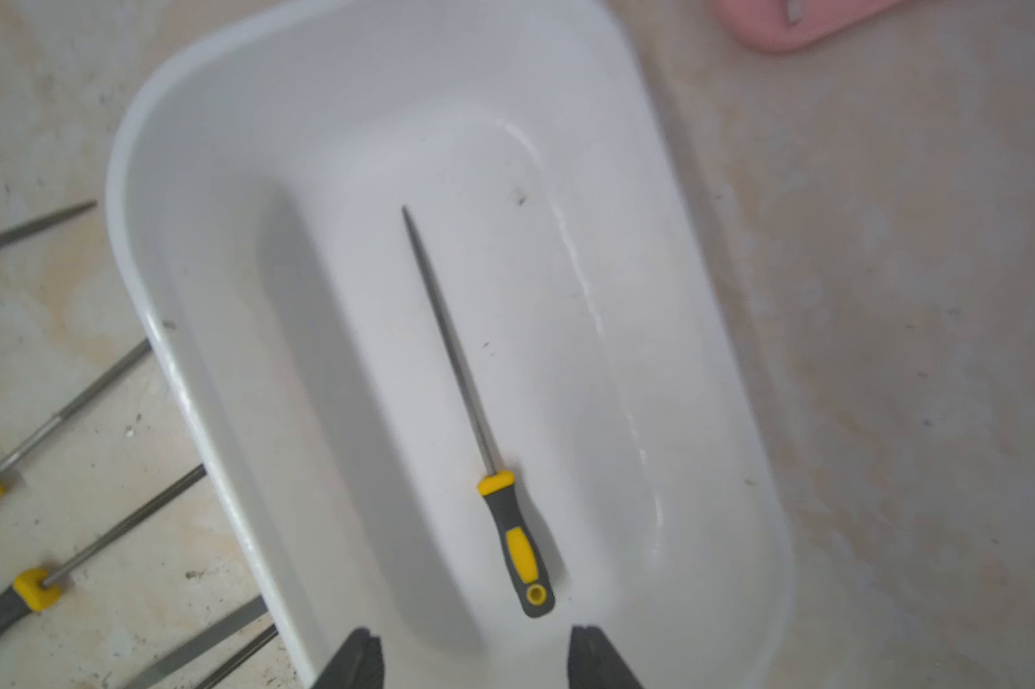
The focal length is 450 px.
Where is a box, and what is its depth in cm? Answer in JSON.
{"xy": [125, 164], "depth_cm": 13.1}
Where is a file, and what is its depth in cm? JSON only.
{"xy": [455, 358], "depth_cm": 19.7}
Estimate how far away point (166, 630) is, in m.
0.198
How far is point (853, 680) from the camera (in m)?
0.222
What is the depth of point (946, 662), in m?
0.225
